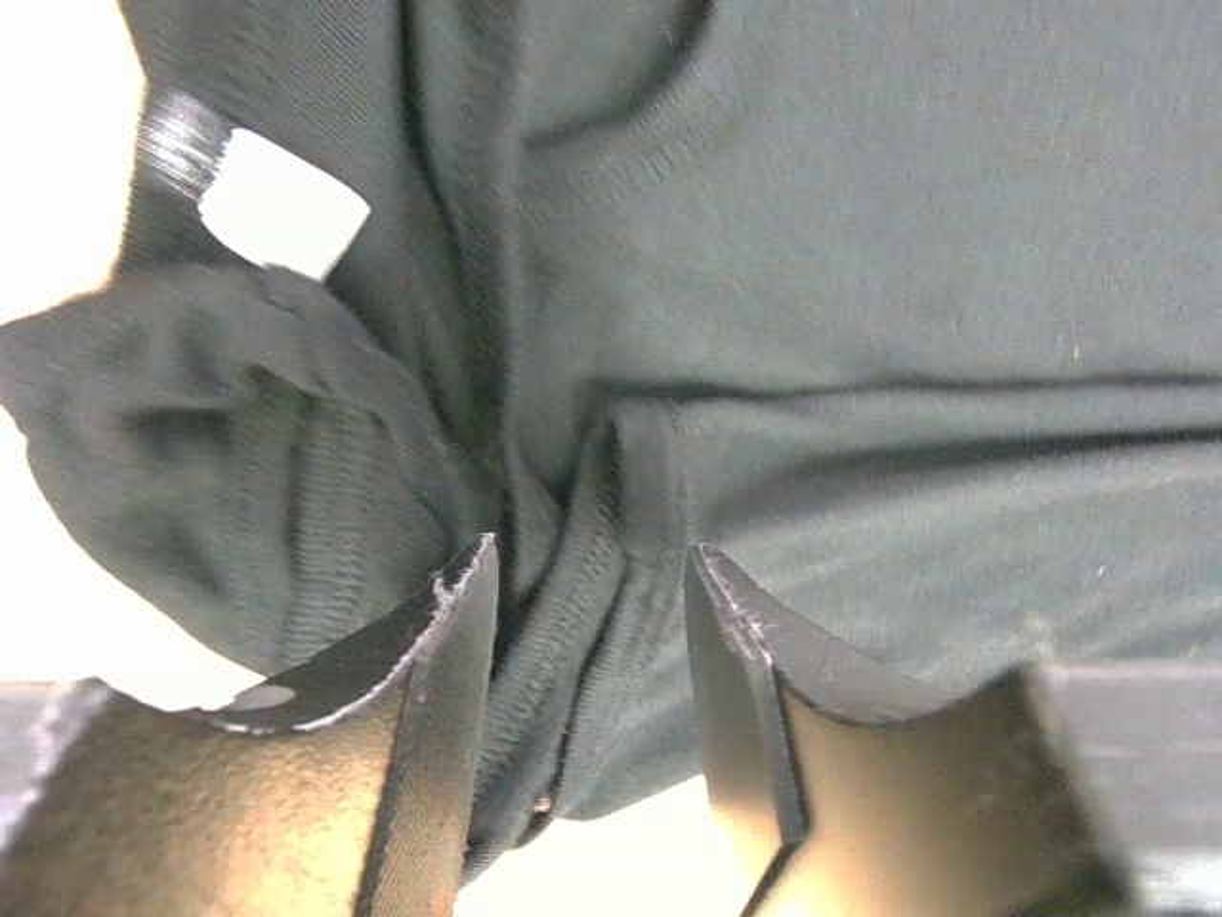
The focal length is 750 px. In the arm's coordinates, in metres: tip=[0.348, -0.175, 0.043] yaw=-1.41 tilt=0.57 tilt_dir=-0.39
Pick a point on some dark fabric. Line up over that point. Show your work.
Dark fabric: at (571, 631)
Going straight down, the gripper lands at: (563, 503)
Offset right in the image ≈ -0.001 m
Offset up in the image ≈ -0.031 m
Image right, in the arm's axes = (cos(yaw), sin(yaw)) = (cos(-1.41), sin(-1.41)) = (0.160, -0.987)
Image up, in the arm's axes = (-sin(yaw), cos(yaw)) = (0.987, 0.160)
Move = offset right × image right + offset up × image up = -0.001 × (0.160, -0.987) + (-0.031) × (0.987, 0.160) = (-0.031, -0.004) m
Target = tip + move = (0.348, -0.175) + (-0.031, -0.004) = (0.317, -0.179) m
Length of the move = √((-0.031)² + (-0.004)²) = 0.031 m
Already lined up (within 0.02 m)? 0.031 ≥ 0.02, so no
